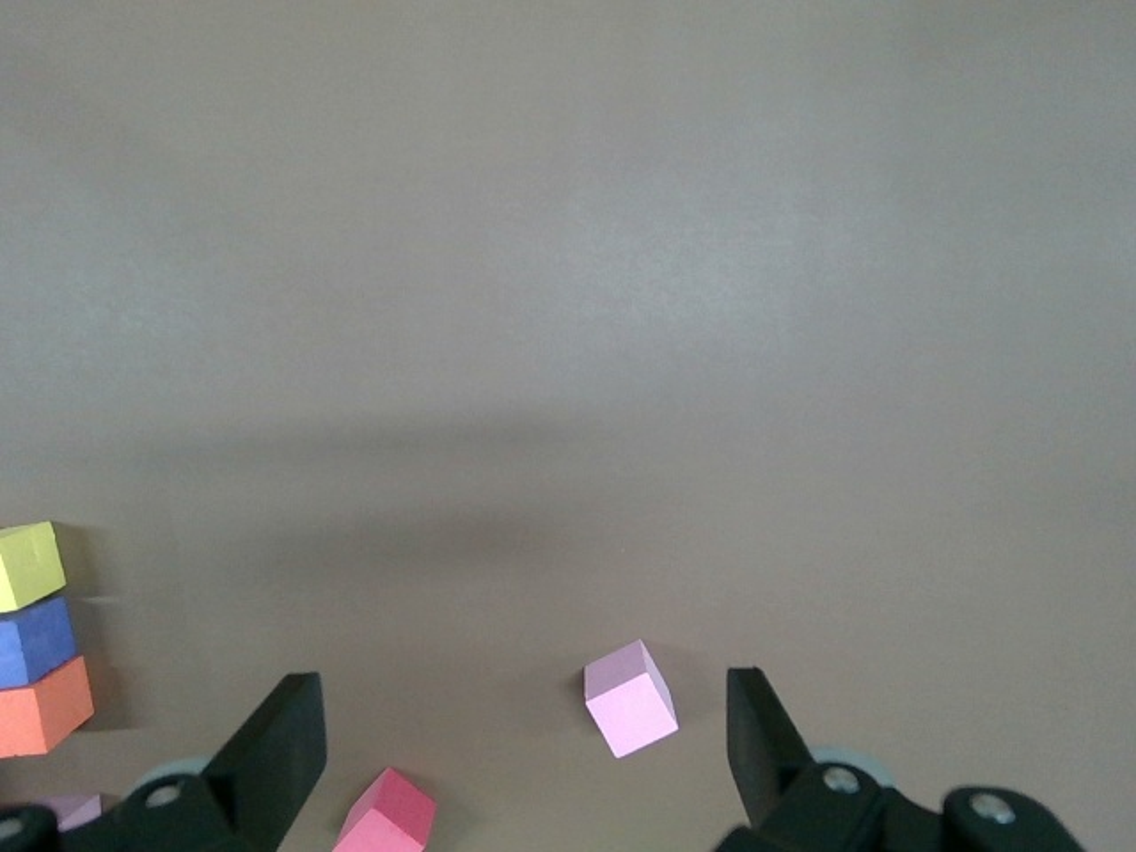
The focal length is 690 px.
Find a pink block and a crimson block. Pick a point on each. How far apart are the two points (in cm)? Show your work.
Pink block: at (632, 698), depth ≈ 57.8 cm
Crimson block: at (389, 812), depth ≈ 60.5 cm
Offset across the image ≈ 24.1 cm
Depth offset = 60.5 - 57.8 = 2.7 cm
Straight-line distance = √(offset across the image² + depth offset²) = √(24.1² + 2.7²) = 24.3 cm
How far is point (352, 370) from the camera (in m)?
0.60
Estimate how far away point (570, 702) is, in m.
0.64
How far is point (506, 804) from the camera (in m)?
0.66
